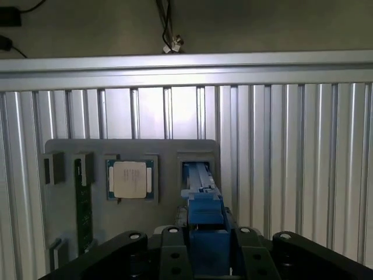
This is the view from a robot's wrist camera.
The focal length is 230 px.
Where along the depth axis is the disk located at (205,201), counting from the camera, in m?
0.130 m from the camera.

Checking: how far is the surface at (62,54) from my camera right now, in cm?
The surface at (62,54) sits about 107.6 cm away.

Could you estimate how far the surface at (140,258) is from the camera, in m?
About 0.100 m.

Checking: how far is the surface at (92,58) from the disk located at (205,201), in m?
I'd say 0.225 m.

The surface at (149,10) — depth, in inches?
The camera is 41.4 in from the surface at (149,10).

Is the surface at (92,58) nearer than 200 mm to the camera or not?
No

